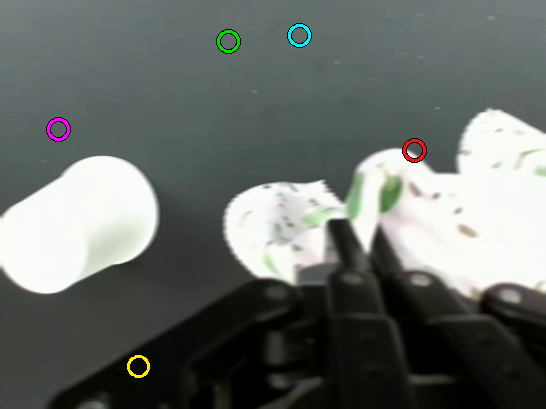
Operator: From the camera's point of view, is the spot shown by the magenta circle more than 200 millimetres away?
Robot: Yes.
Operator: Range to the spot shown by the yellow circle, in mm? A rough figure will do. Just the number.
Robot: 96
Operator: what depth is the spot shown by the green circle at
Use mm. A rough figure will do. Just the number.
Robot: 411
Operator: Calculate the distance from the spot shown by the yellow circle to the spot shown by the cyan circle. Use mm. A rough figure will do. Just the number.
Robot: 349
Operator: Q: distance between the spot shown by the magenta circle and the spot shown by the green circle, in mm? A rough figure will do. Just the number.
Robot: 154
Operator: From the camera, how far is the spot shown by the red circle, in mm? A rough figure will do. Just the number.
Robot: 418
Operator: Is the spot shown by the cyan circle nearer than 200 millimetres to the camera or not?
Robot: No.
